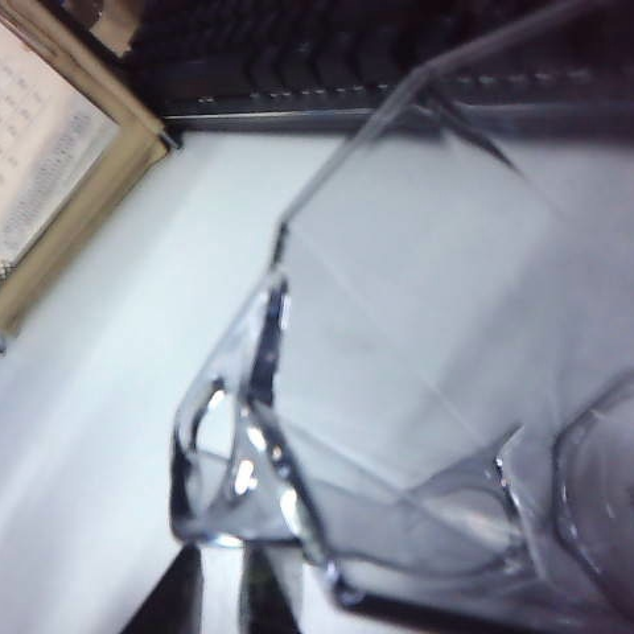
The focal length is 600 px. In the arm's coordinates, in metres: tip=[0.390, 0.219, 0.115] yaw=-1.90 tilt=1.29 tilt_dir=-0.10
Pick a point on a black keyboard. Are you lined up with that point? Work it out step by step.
Black keyboard: pixel (284, 60)
Going straight down, the gripper lands: below the image
Gap right in the image ≈ -0.019 m
Gap up in the image ≈ 0.216 m
Image right, in the arm's axes = (cos(yaw), sin(yaw)) = (cos(-1.90), sin(-1.90)) = (-0.323, -0.946)
Image up, in the arm's axes = (-sin(yaw), cos(yaw)) = (0.946, -0.323)
Move = gap right × image right + gap up × image up = -0.019 × (-0.323, -0.946) + 0.216 × (0.946, -0.323) = (0.210, -0.052) m
Goal = tip + move = (0.390, 0.219) + (0.210, -0.052) = (0.600, 0.167) m
Distance to move = √(0.210² + (-0.052)²) = 0.216 m
Lined up (within 0.02 m)? 0.216 ≥ 0.02, so no
